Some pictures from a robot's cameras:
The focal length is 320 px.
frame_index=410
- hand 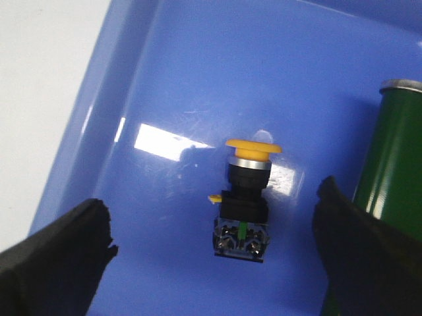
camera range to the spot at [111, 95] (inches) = 9.1
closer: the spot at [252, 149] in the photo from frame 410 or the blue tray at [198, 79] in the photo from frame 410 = spot at [252, 149] in the photo from frame 410
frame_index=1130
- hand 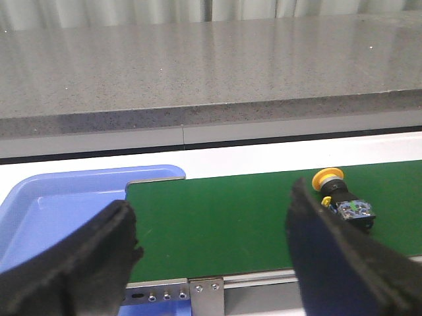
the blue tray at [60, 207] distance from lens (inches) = 19.6
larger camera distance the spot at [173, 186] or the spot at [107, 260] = spot at [173, 186]
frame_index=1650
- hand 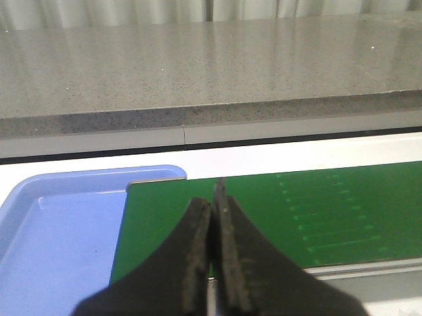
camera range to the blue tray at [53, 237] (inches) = 17.6
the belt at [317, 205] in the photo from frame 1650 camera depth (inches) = 15.3
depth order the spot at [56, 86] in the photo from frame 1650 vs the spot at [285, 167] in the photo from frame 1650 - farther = spot at [56, 86] in the photo from frame 1650
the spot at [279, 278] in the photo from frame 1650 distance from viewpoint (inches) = 2.7
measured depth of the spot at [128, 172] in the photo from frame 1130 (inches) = 20.4
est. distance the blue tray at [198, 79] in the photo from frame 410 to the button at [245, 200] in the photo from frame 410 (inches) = 4.0
